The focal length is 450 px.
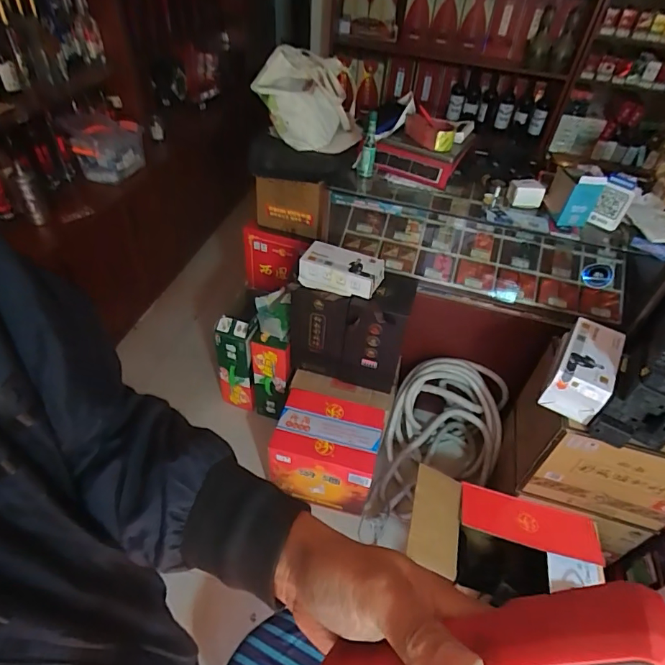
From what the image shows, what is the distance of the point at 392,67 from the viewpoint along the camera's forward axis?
2.124 meters

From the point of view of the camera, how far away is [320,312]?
134.0cm

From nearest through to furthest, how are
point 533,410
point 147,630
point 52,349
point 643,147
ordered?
1. point 52,349
2. point 147,630
3. point 533,410
4. point 643,147

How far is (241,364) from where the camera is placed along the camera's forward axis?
5.119ft

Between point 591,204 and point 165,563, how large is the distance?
4.169ft

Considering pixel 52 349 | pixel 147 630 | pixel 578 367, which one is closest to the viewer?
pixel 52 349

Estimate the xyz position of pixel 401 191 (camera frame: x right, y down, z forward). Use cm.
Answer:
(22.2, -45.3, 144.2)

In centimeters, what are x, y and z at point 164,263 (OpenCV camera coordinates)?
(-74.7, -30.7, 199.3)

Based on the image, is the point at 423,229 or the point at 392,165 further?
the point at 423,229

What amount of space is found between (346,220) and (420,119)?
1.139ft

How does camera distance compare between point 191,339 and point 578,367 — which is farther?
point 191,339

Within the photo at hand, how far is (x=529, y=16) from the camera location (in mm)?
1944

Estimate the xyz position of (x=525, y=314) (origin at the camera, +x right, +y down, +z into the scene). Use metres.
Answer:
(0.601, -0.057, 1.398)

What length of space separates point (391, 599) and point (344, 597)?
1.00 inches

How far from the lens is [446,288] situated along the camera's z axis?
1416 mm

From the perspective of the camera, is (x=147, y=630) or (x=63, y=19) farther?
(x=63, y=19)

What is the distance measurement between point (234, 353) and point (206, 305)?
0.713 metres

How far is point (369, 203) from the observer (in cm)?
128.1

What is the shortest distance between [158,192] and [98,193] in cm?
26.6

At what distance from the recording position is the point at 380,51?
6.690 ft

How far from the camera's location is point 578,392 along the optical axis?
39.64 inches

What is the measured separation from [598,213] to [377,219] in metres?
0.625

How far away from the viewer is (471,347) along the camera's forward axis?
5.107 feet
